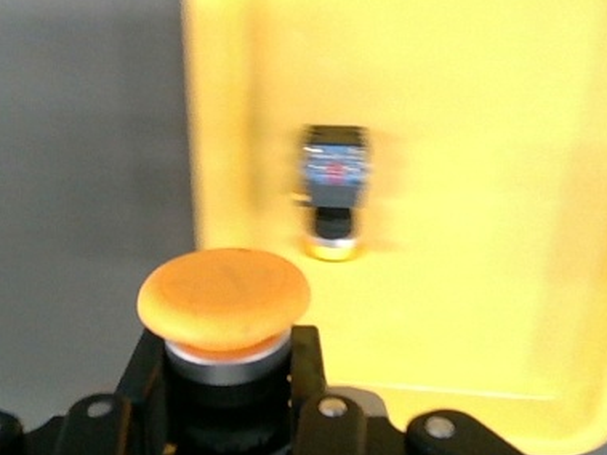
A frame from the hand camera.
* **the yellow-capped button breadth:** 3.8 centimetres
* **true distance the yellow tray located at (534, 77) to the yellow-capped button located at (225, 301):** 26.6 centimetres
